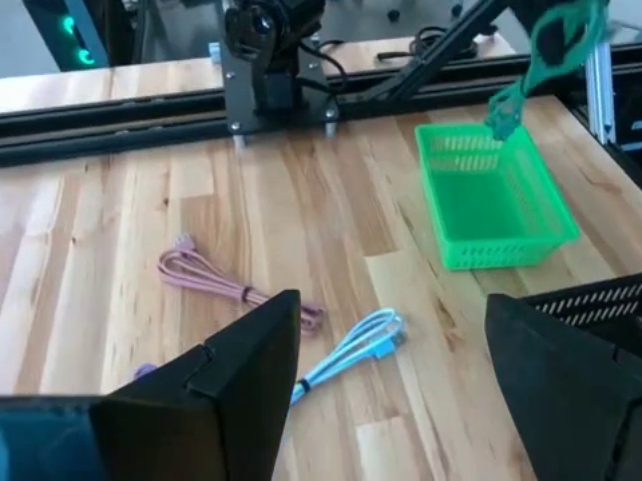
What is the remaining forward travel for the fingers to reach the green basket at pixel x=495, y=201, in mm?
347

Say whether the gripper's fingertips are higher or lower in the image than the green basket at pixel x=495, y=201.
lower

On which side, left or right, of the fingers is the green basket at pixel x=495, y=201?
right

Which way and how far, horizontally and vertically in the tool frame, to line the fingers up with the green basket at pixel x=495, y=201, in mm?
134 right; 57 down

